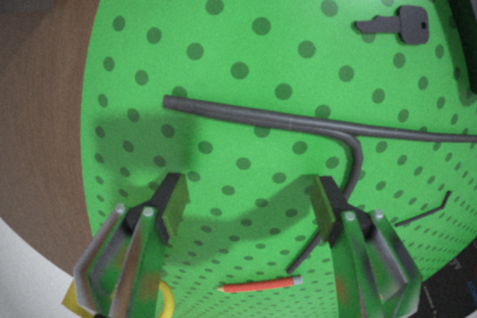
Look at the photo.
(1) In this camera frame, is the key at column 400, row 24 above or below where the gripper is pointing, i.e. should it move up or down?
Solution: up
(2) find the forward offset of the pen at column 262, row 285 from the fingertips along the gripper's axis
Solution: 0.2 inches
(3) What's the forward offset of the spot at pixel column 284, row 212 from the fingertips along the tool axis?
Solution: 0.4 inches
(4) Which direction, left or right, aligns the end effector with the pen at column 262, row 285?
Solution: right
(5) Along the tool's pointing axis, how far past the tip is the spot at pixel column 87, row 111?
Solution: 0.5 inches
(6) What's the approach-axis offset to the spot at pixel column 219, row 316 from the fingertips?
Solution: 0.8 inches
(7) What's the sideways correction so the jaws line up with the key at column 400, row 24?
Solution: 2.8 inches to the right
